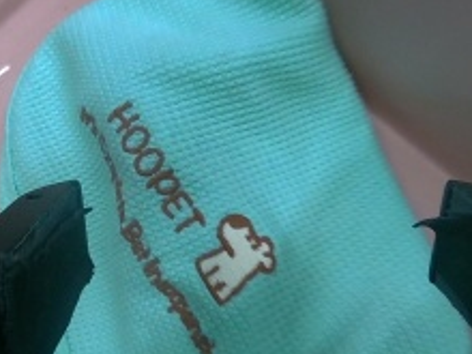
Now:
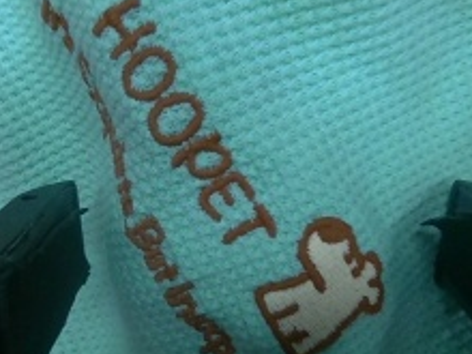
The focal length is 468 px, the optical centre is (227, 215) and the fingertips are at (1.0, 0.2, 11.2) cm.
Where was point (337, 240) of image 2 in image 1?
[240, 227]
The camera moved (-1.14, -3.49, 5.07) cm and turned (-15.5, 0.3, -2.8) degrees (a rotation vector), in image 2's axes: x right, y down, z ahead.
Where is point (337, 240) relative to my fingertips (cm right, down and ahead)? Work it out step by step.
In image 1: (240, 227)
Lens distortion: small
Without the rotation = (240, 227) rotated by (15.5, -0.3, 2.8) degrees = (240, 99)
Disparity in y = 99 - 240 = -141 px
Pixels from centre = 99 - 215 = -116 px
Depth = (focal length * move down - pixels from centre * move ahead) / disparity = (468 * (-3.49) - (-116) * 5.07) / (-141) = (-1633.32 - (-588.12)) / (-141) = -1045.2 / (-141) = 7.4 cm
Right of the camera = (x - centre x) * depth / focal length = (337 - 227) * 7.4 / 468 = 1.7 cm
Down from the camera = (y - centre y) * depth / focal length = (240 - 215) * 7.4 / 468 = 0.4 cm
From the fingertips = (right, down, depth) - fingertips = (1.7, 0.4, 7.4) - (1.0, 0.2, 11.2) = (0.7, 0.2, -3.8) cm
Would closing now pinch that exact spot? maybe
